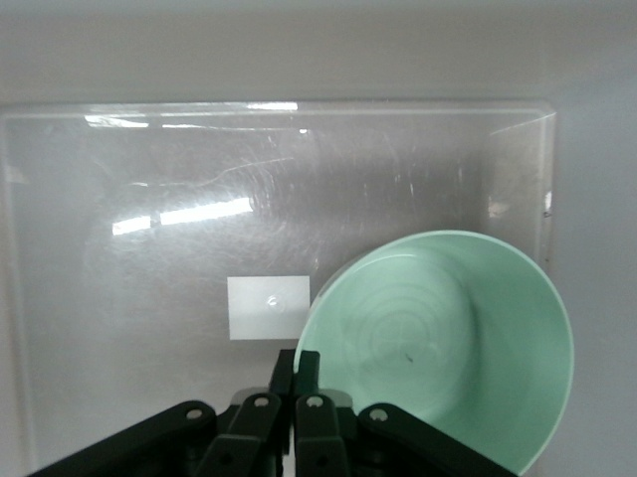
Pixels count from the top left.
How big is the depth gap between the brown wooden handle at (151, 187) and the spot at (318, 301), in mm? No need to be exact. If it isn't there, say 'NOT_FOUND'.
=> NOT_FOUND
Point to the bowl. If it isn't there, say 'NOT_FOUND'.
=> (448, 339)
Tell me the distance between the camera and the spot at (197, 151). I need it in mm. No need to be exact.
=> 202
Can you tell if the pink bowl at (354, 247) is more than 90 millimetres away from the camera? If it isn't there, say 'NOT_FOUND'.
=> NOT_FOUND
